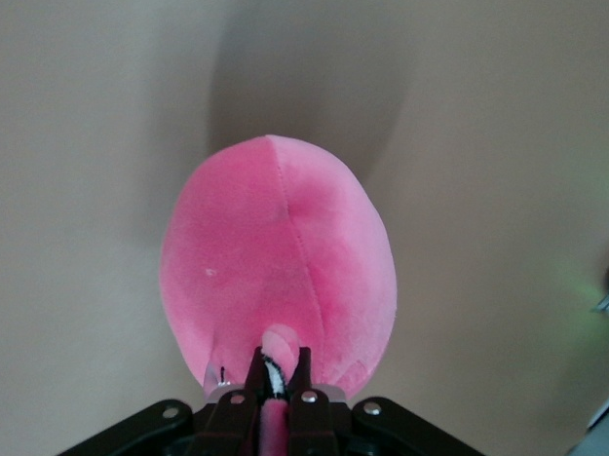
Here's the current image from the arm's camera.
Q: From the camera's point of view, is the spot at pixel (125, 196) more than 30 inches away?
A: Nope.
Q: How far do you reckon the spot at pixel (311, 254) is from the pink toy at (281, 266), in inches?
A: 0.6 inches.
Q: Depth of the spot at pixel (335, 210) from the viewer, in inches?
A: 7.3 inches.
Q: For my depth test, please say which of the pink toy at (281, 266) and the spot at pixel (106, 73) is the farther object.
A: The spot at pixel (106, 73).
